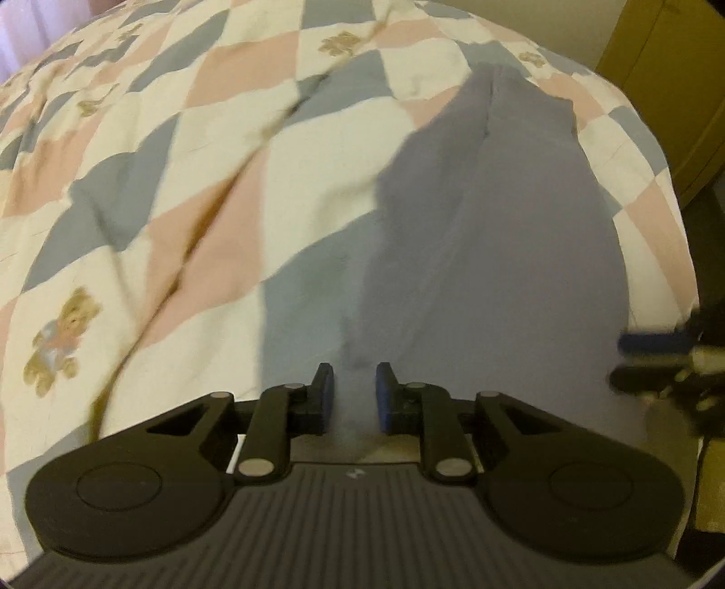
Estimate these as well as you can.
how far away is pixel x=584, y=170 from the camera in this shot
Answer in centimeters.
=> 25.3 centimeters.
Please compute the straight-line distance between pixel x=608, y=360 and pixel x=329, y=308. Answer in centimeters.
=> 17.4 centimeters.
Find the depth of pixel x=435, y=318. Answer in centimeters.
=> 17.4 centimeters.
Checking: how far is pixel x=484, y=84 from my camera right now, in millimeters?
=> 311 millimeters.
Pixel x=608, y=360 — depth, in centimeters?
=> 15.9 centimeters.
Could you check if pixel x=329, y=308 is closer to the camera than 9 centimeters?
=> No.
